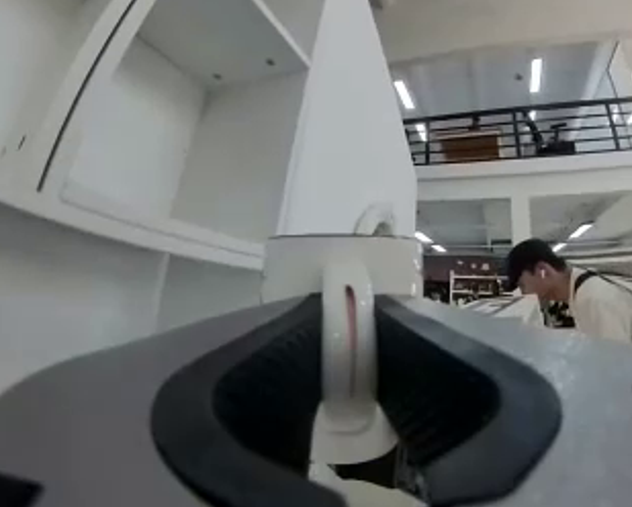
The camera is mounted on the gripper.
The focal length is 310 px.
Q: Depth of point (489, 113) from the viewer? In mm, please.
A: 3865 mm
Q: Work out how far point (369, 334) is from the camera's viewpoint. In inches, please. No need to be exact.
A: 4 in
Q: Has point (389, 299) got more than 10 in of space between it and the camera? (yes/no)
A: No
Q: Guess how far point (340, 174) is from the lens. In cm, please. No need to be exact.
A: 109 cm
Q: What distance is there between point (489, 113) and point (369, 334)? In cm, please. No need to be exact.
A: 501 cm
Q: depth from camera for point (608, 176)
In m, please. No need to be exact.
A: 2.96 m
